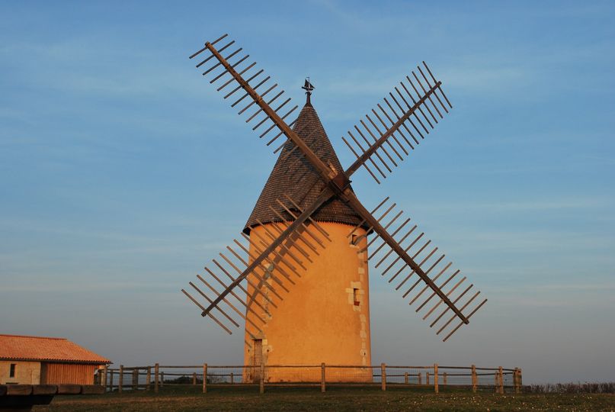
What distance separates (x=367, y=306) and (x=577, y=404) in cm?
753

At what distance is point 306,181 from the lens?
21250 millimetres

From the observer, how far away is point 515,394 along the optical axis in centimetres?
1959

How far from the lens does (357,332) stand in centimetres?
2139

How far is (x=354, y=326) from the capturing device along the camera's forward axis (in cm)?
2134

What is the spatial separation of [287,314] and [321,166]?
456 centimetres

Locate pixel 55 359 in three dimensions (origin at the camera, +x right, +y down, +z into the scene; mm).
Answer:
(-10534, 6413, 28969)

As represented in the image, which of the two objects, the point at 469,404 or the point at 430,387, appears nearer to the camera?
the point at 469,404

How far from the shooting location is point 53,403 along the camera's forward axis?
17.5 meters

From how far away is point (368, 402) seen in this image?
52.6ft

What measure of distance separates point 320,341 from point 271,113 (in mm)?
6974

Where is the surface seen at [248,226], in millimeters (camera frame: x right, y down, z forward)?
(-1890, 650, 22344)

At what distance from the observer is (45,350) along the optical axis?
2969cm

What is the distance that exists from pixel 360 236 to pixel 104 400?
8.78 meters

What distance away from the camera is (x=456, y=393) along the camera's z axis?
1898 cm

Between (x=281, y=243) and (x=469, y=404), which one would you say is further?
(x=281, y=243)

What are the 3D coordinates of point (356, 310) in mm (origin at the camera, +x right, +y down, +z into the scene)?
(1512, 3224, 21500)

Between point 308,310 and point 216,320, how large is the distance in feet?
9.90

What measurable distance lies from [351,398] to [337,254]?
18.1 ft

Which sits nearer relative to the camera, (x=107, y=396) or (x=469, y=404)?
(x=469, y=404)

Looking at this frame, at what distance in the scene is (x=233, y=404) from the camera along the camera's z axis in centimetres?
1589
